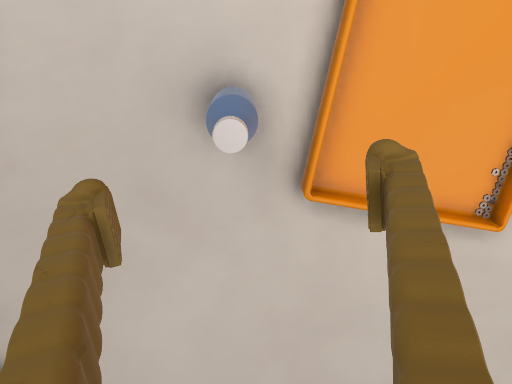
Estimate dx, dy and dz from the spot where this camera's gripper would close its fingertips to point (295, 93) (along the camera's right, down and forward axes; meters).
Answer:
(0.062, -0.133, 0.312)

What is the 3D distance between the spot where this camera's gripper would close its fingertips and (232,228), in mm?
381

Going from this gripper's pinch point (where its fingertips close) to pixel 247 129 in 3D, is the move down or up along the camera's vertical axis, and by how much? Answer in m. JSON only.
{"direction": "up", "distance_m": 0.060}

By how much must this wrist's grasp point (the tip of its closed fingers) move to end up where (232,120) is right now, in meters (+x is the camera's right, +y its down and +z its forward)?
(-0.013, -0.066, 0.142)

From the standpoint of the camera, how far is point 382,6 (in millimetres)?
506

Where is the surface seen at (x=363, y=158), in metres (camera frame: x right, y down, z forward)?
(0.152, -0.047, 0.572)

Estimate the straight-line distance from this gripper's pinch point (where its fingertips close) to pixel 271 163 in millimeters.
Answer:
348

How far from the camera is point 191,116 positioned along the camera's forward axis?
1.809ft

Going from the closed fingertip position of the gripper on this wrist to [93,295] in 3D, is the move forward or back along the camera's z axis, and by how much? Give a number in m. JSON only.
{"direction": "back", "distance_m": 0.087}

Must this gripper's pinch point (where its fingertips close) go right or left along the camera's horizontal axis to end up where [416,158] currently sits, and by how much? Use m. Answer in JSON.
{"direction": "right", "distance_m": 0.090}

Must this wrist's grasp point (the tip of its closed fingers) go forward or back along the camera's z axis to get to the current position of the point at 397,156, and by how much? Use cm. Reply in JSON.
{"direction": "back", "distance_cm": 2.8}

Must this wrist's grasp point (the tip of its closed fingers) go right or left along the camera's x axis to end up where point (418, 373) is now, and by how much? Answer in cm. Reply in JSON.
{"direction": "right", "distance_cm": 4.1}

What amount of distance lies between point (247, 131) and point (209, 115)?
0.074 metres

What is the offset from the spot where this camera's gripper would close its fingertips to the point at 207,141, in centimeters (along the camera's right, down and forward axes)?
(-5.9, -7.0, 33.0)

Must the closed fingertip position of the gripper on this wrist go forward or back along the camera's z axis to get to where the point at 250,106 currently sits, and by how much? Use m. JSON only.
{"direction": "forward", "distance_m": 0.211}

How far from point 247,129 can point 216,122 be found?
0.032 meters

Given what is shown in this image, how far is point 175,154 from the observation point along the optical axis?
22.38 inches

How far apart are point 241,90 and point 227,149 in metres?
0.150

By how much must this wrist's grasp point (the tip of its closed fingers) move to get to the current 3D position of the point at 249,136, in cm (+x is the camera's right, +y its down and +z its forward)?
(0.2, -6.1, 20.9)

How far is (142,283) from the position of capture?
2.088 feet
